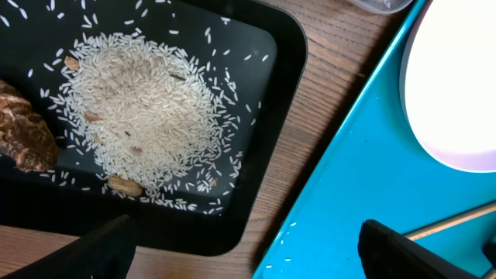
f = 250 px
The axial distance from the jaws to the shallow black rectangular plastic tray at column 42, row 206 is 8.3 cm.
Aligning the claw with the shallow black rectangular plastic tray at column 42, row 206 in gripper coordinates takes 16.3 cm to the left and 6.2 cm down.
